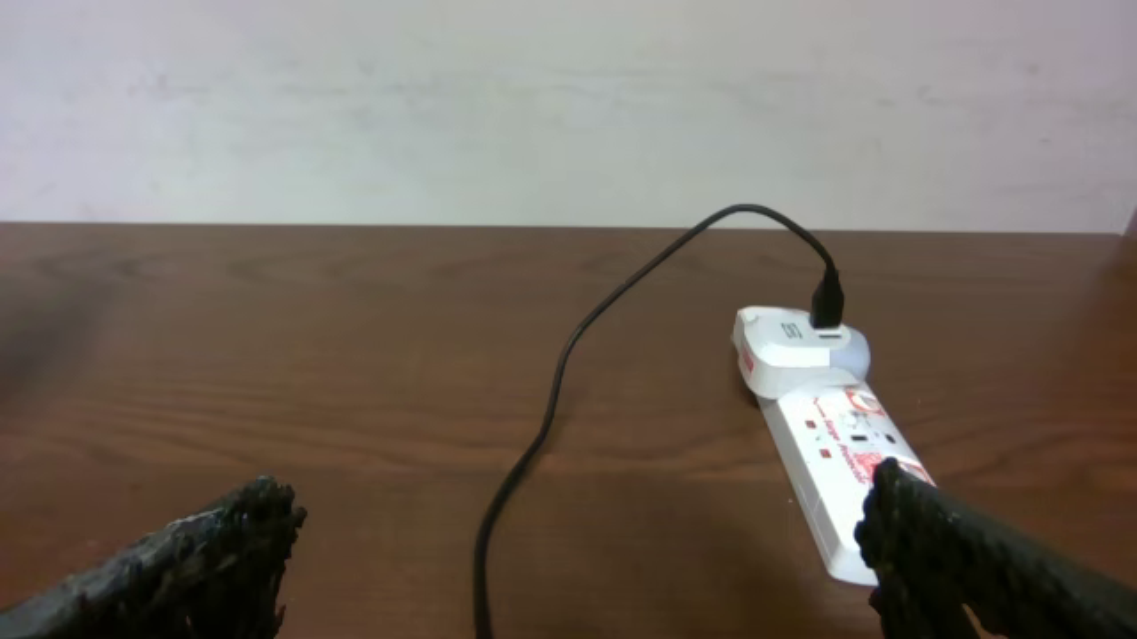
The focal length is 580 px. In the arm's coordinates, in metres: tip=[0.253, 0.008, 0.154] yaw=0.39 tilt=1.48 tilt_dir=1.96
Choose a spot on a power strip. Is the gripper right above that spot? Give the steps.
Power strip: at (826, 446)
Spot straight below the gripper: below the image
Gap right in the image ≈ 0.128 m
Gap up in the image ≈ 0.153 m
Image right, in the arm's axes = (cos(yaw), sin(yaw)) = (cos(0.39), sin(0.39)) = (0.925, 0.380)
Image up, in the arm's axes = (-sin(yaw), cos(yaw)) = (-0.380, 0.925)
Move = gap right · image right + gap up · image up = 0.128 · (0.925, 0.380) + 0.153 · (-0.380, 0.925) = (0.060, 0.190) m
Target = tip + move = (0.253, 0.008) + (0.060, 0.190) = (0.313, 0.198) m
Distance to move = √(0.060² + 0.190²) = 0.199 m
Lined up (within 0.02 m)? 0.199 ≥ 0.02, so no
